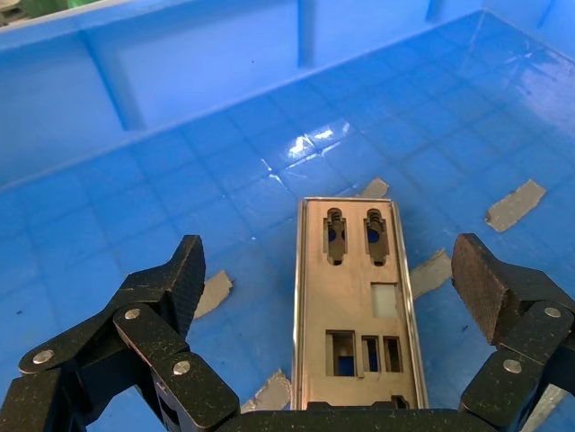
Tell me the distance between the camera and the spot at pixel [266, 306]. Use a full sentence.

By my estimate, the spot at pixel [266, 306] is 19.8cm from the camera.

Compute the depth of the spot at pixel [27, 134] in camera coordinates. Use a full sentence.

Looking through the camera, the spot at pixel [27, 134] is about 22.9cm away.

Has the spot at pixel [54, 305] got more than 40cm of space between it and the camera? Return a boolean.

False

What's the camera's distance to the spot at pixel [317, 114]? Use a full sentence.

The spot at pixel [317, 114] has a depth from the camera of 28.7cm.

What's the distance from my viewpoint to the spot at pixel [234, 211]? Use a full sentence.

The estimated depth of the spot at pixel [234, 211] from the camera is 23.4cm.

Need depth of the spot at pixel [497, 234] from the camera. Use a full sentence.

The spot at pixel [497, 234] lies at roughly 22.4cm from the camera.

